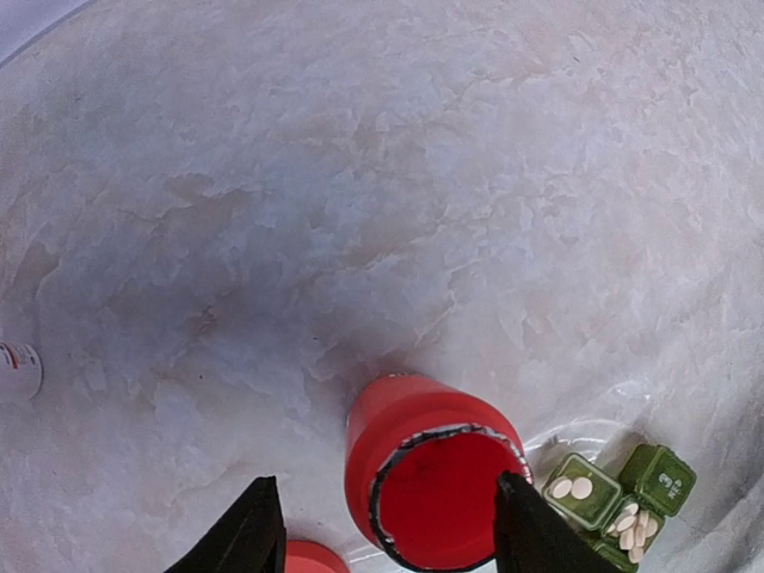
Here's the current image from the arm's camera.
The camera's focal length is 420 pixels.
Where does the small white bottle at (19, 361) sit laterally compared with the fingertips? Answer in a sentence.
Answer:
With respect to the gripper tips, the lateral displacement of the small white bottle at (19, 361) is 19.6 cm to the left.
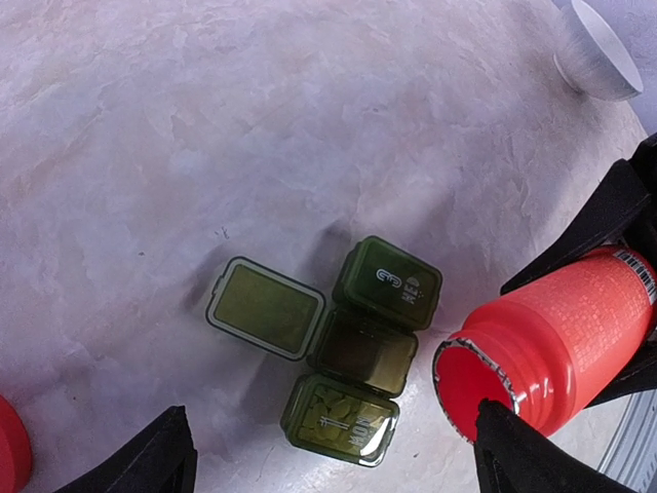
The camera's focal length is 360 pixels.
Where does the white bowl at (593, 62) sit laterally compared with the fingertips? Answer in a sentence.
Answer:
With respect to the gripper tips, the lateral displacement of the white bowl at (593, 62) is 24.0 cm to the right.
